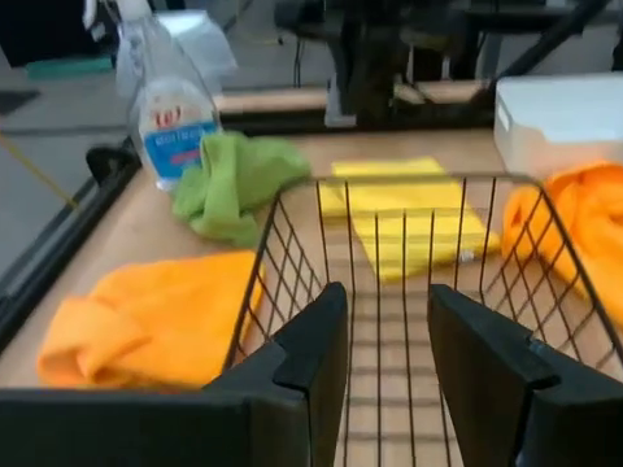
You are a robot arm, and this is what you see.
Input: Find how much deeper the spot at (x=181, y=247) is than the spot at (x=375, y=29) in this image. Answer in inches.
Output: 6.1 in
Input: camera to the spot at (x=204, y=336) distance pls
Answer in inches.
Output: 15.1 in
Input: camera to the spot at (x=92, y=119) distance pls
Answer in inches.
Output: 125.6 in
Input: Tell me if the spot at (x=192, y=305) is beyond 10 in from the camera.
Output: yes
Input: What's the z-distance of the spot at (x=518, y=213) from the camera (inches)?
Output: 17.6 in
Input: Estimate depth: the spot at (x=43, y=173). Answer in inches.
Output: 105.9 in
